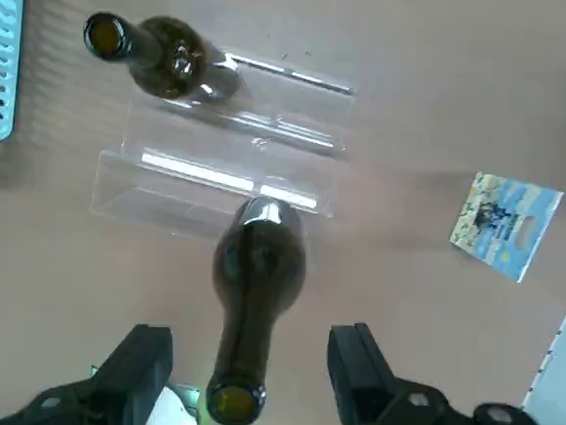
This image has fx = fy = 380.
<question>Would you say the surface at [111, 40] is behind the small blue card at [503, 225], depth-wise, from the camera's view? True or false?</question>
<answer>False</answer>
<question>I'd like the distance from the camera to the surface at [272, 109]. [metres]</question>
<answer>The camera is 0.574 m from the surface at [272, 109].</answer>
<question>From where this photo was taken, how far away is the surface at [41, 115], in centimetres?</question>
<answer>I'd estimate 57.5 cm.</answer>
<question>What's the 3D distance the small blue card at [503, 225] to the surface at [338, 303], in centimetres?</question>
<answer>It comes to 27.9 cm.</answer>
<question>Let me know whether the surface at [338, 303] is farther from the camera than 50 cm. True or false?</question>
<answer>True</answer>
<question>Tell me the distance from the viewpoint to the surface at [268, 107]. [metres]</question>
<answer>The camera is 0.573 m from the surface at [268, 107].</answer>
